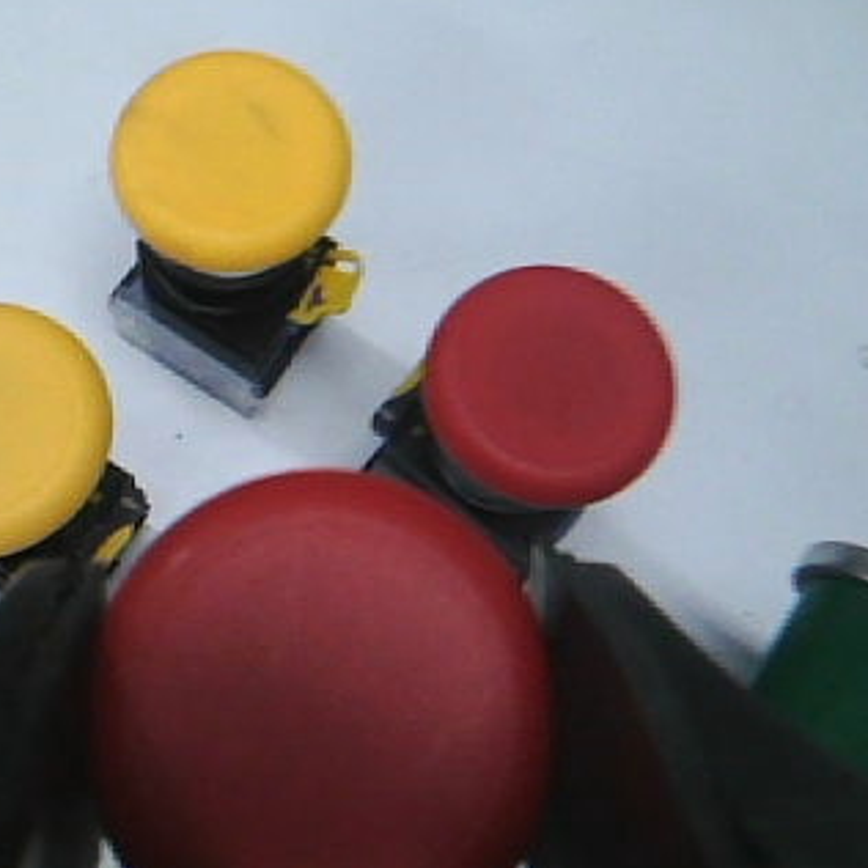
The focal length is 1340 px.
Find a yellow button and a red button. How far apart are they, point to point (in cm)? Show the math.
Yellow button: at (232, 144), depth ≈ 21.1 cm
Red button: at (322, 685), depth ≈ 10.5 cm
Offset in the image plane ≈ 5.9 cm
Depth offset = 21.1 - 10.5 = 10.6 cm
Straight-line distance = √(offset in the image plane² + depth offset²) = √(5.9² + 10.6²) = 12.1 cm
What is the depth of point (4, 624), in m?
0.106
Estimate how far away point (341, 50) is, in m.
0.309
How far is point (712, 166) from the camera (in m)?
0.304
